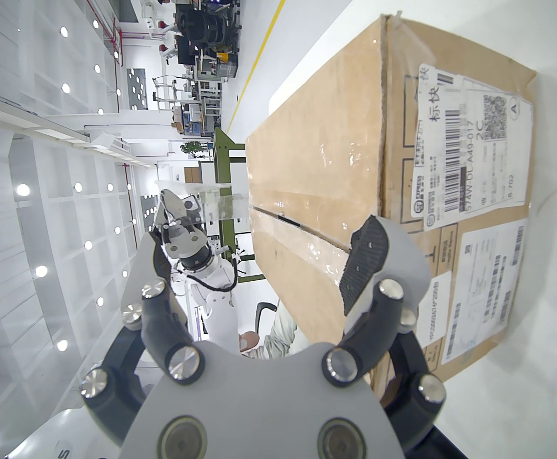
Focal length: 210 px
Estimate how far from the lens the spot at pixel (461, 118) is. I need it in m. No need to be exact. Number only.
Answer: 0.1
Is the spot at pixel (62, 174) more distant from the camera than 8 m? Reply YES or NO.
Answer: NO
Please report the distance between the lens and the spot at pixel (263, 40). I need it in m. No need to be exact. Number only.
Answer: 2.4
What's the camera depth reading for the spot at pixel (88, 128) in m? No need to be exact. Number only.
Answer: 4.7
